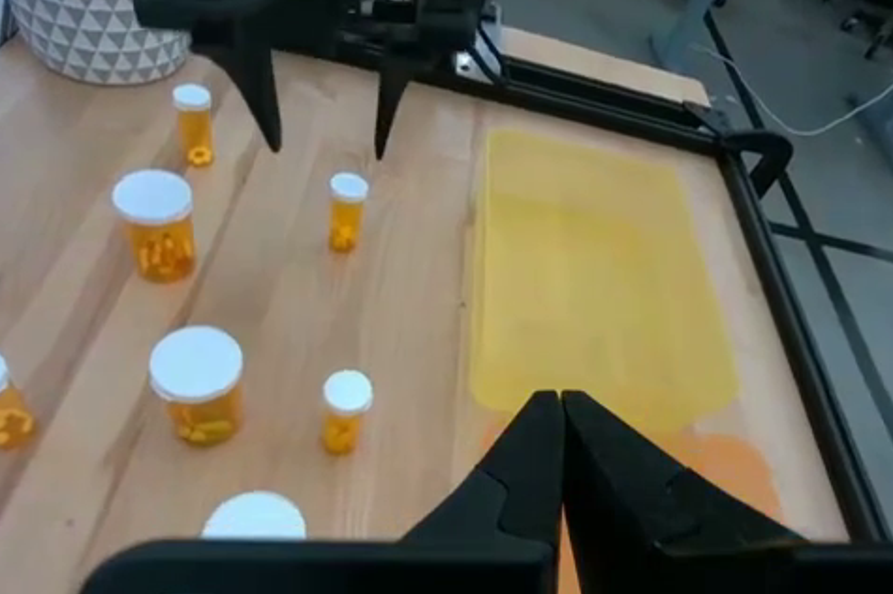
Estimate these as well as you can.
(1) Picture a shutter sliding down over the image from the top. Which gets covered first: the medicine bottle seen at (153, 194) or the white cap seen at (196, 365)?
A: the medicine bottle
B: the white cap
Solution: A
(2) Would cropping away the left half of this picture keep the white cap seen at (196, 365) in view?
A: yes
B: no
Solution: B
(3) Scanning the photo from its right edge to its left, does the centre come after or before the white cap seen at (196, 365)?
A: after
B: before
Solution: B
